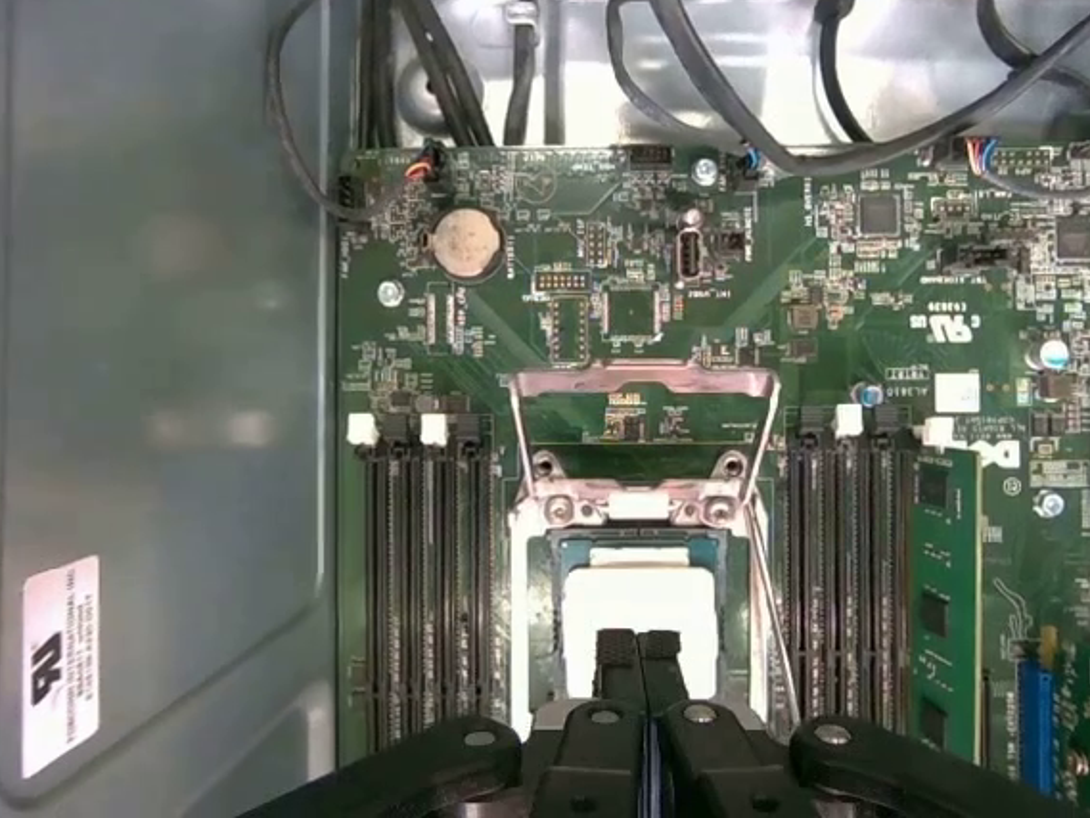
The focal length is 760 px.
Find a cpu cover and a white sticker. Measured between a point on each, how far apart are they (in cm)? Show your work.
Cpu cover: pixel (642, 384), depth ≈ 22.5 cm
White sticker: pixel (62, 667), depth ≈ 11.9 cm
Difference across the image ≈ 10.7 cm
Depth difference = 22.5 - 11.9 = 10.6 cm
Distance = √(difference across the image² + depth difference²) = √(10.7² + 10.6²) = 15.1 cm
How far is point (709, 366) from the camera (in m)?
0.227
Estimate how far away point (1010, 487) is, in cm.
22.2
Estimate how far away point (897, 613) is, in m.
0.218
